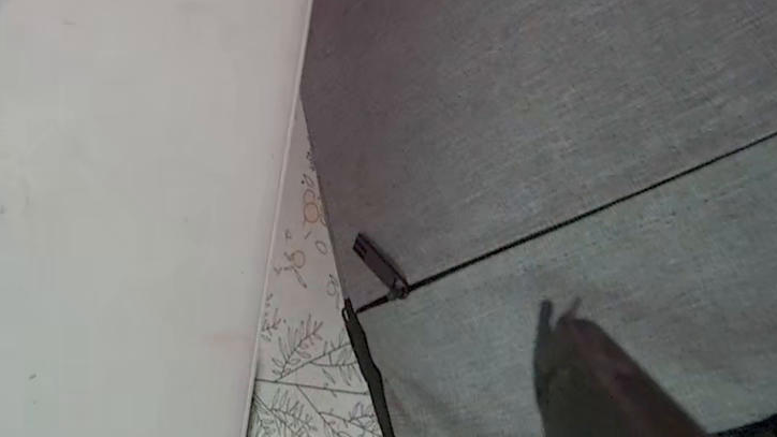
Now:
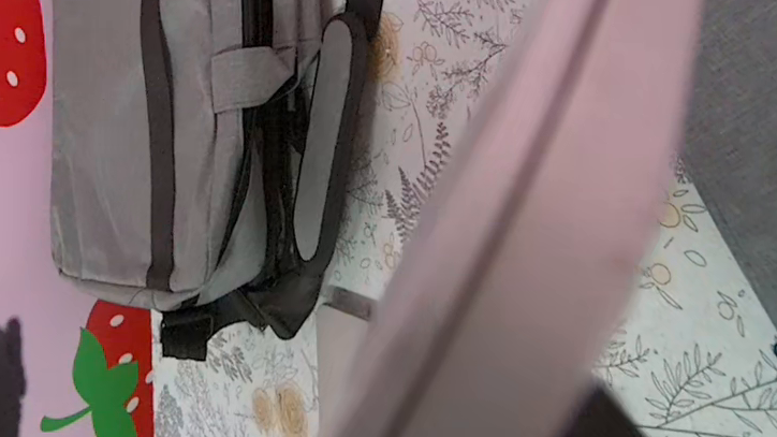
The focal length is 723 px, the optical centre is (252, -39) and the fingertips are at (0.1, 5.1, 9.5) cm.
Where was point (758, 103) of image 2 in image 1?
[356, 124]
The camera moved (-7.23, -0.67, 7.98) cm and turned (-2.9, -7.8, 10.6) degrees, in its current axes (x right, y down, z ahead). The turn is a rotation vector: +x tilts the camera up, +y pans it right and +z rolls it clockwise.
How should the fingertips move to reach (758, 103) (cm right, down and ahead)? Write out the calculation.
Same point in image 1: (356, 124)
Lens distortion: small
Corrected for the turn = (356, 124) rotated by (2.9, 7.8, -10.6) degrees = (483, 59)
Parallax in x = 483 - 758 = -275 px
Pixels from centre = 483 - 252 = 231 px
Depth = (focal length * move right - pixels from centre * move ahead) / parallax = (723 * (-7.23) - 231 * 7.98) / (-275) = (-5227.29 - 1843.38) / (-275) = -7070.67 / (-275) = 25.7 cm
Right of the camera: about 18.0 cm
Down from the camera: about 4.7 cm
From the fingertips = (right, down, depth) - fingertips = (18.0, 4.7, 25.7) - (0.1, 5.1, 9.5) = (17.9, -0.4, 16.2) cm
Between the fingers? no
